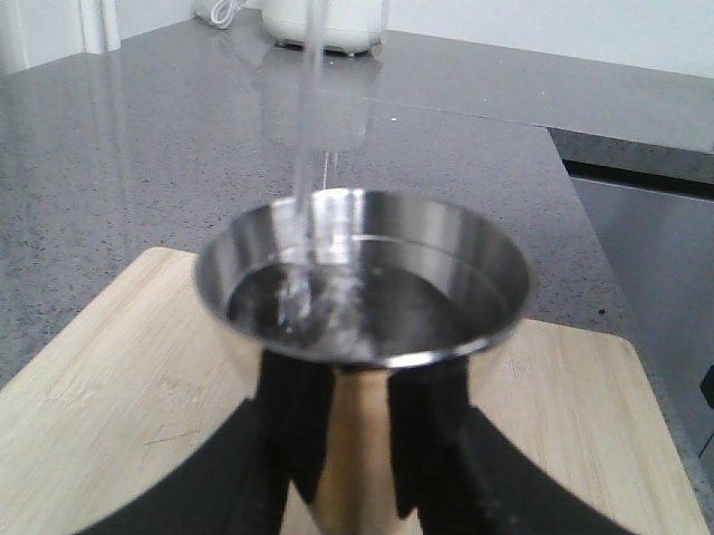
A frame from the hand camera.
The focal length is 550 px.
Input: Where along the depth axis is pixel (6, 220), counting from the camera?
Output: About 36.1cm.
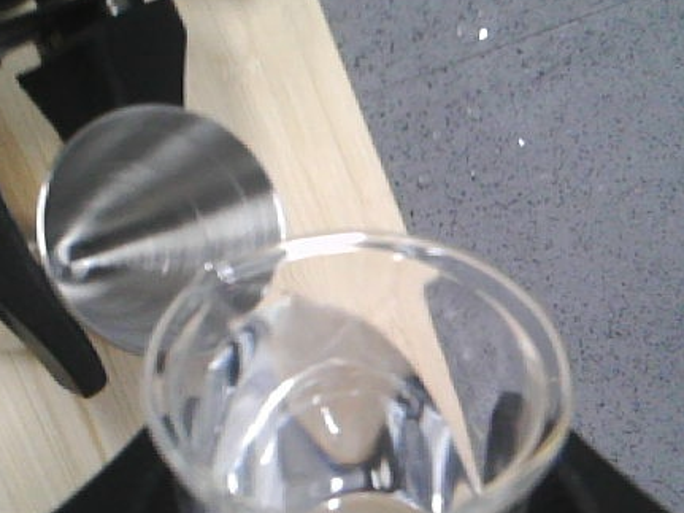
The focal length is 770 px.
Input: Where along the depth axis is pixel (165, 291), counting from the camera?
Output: About 15.8cm.
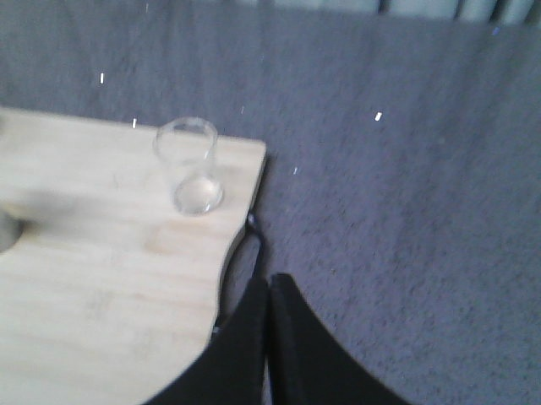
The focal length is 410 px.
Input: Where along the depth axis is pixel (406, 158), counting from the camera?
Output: About 42.2cm.
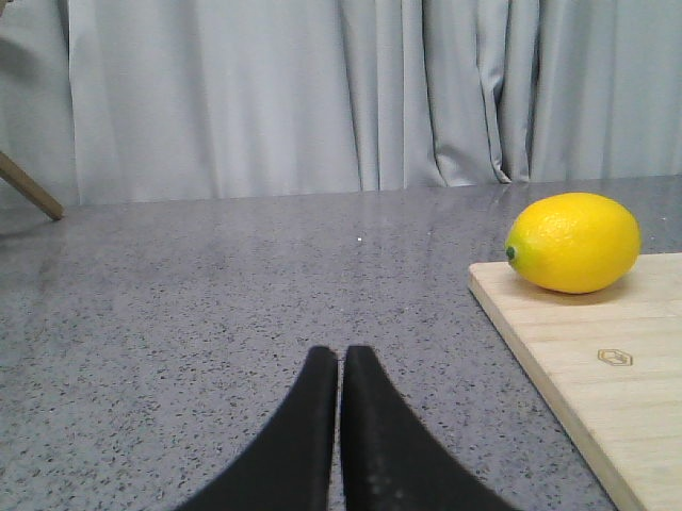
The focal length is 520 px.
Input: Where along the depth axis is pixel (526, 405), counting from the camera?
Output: About 26.6cm.
